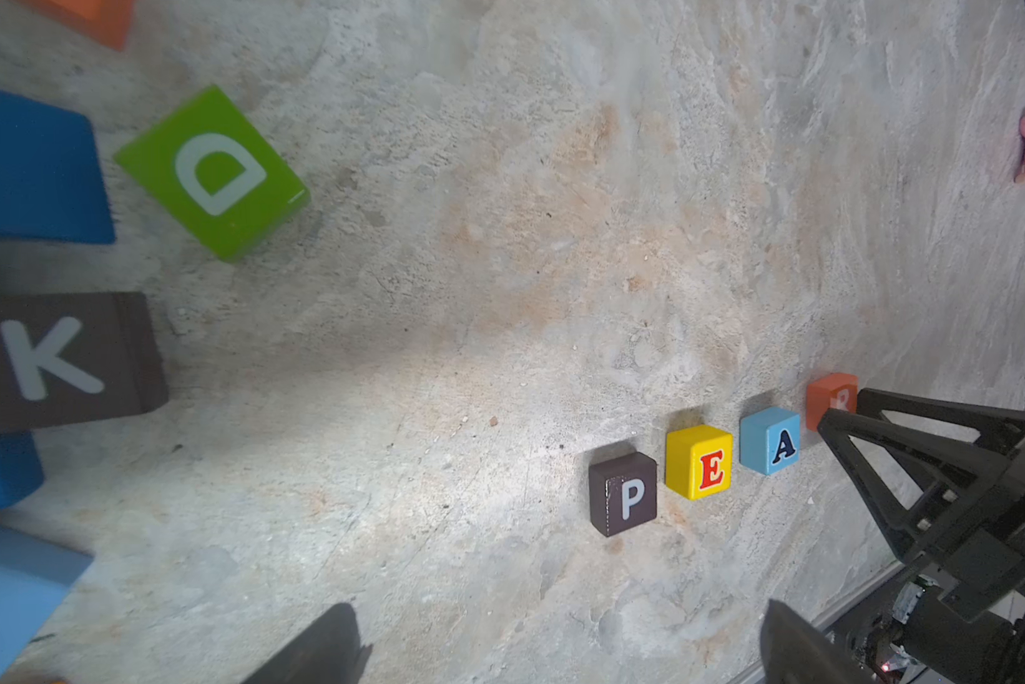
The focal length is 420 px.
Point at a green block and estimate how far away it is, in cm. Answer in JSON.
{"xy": [203, 160], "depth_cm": 10.5}
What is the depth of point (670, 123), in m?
0.185
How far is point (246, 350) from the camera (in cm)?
12.8
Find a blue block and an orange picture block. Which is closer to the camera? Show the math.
Blue block: pixel (769, 430), depth: about 23.1 cm
Orange picture block: pixel (836, 391), depth: about 26.2 cm
Compare the depths: 23.1 < 26.2
Closer to the camera: blue block
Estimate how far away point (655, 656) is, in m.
0.245
